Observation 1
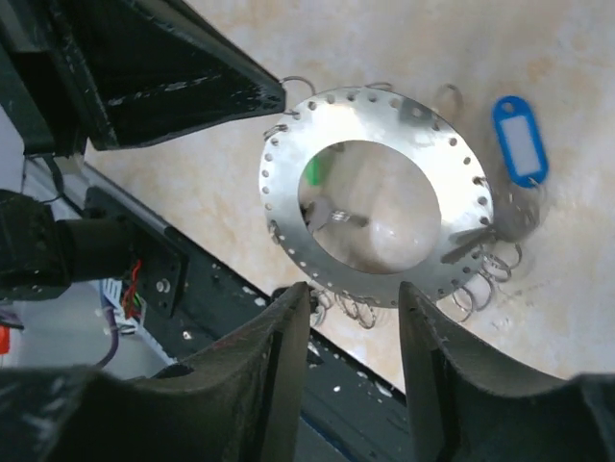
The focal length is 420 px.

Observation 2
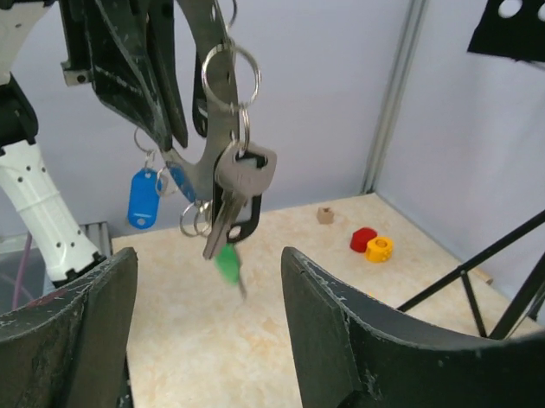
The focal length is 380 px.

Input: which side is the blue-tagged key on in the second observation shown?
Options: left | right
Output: left
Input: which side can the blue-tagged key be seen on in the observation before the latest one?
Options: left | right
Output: right
